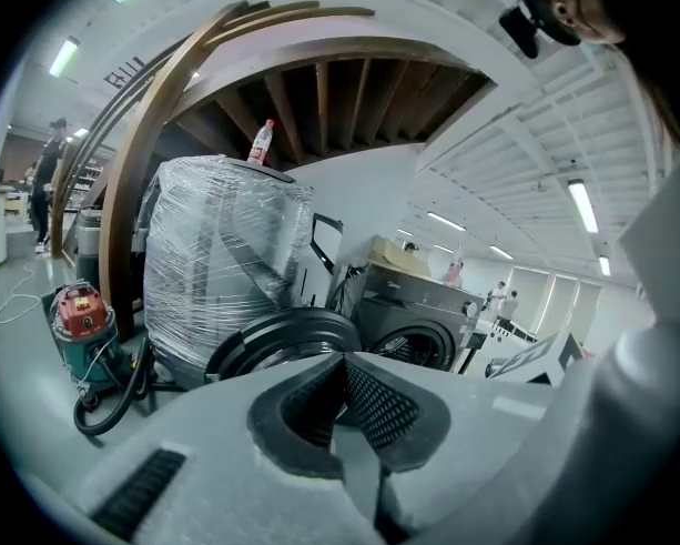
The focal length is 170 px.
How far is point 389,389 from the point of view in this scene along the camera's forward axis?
0.07 meters

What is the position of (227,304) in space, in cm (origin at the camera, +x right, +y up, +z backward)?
(-38.9, -11.2, -51.6)

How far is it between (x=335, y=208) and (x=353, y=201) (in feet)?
0.73

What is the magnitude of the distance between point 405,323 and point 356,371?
1.875ft

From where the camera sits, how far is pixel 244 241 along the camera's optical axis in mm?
510

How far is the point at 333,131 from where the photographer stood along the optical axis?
52.43 inches

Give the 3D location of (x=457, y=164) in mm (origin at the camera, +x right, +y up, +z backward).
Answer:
(1783, 1641, -1960)

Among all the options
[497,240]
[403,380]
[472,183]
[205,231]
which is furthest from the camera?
[497,240]

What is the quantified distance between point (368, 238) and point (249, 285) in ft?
5.45

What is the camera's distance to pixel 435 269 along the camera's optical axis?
212.86 inches

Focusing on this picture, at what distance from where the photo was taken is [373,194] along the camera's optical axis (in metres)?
1.86

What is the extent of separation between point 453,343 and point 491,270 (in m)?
6.28

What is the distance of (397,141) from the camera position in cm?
164.3

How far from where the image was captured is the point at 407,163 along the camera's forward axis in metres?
1.83

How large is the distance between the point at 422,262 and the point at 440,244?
14.177 feet

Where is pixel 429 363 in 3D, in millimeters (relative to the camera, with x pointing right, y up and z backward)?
(436, -446, -699)

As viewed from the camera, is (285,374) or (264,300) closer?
(285,374)

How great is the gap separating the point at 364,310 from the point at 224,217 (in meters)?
0.57

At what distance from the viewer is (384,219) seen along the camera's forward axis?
196.0 centimetres

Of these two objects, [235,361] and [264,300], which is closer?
[235,361]

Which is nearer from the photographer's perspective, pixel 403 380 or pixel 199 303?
pixel 403 380

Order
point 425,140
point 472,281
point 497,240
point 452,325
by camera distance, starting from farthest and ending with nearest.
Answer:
point 472,281
point 497,240
point 425,140
point 452,325

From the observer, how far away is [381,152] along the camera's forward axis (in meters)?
1.74
